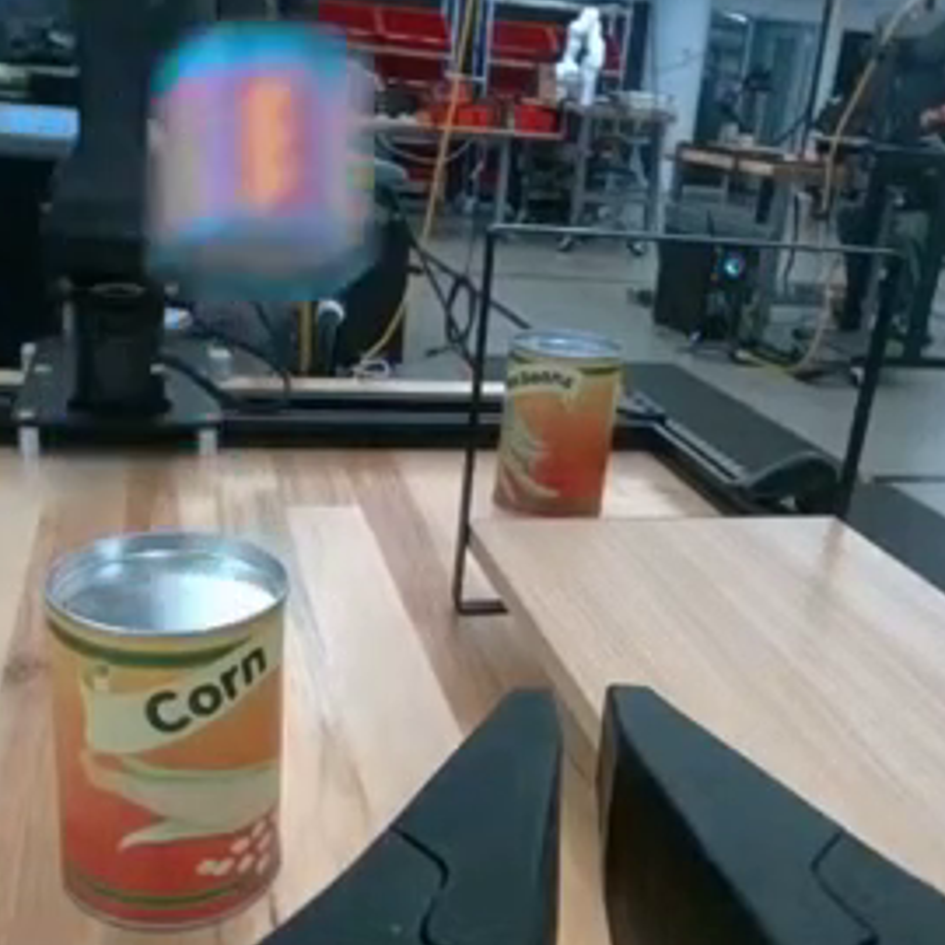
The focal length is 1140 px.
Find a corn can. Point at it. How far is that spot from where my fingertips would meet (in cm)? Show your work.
Where the fingertips would meet: at (581, 739), depth ≈ 10.9 cm
Corn can: at (169, 726), depth ≈ 30.4 cm
Forward = object depth − fingertip depth = 30.4 − 10.9 = 19.5 cm
Right of the fingertips ≈ -9.1 cm
Down from the fingertips ≈ 3.0 cm
Total distance = √(forward² + right² + down²) = √(19.5² + (-9.1)² + 3.0²) = 21.7 cm
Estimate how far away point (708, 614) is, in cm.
46.2
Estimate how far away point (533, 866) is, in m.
0.068
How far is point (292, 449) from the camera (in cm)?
75.3
